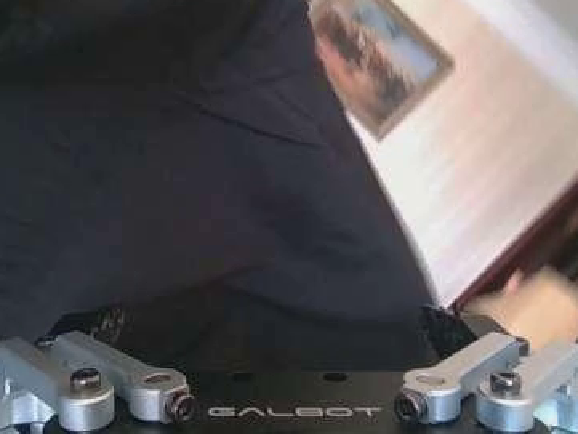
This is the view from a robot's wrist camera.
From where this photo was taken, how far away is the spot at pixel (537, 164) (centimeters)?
359.9 cm
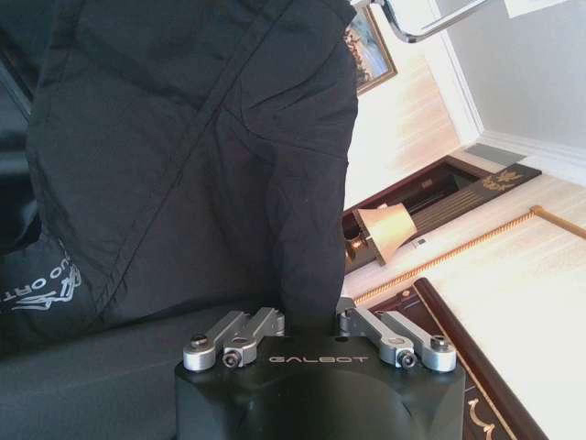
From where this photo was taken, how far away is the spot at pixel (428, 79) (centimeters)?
339.1 cm
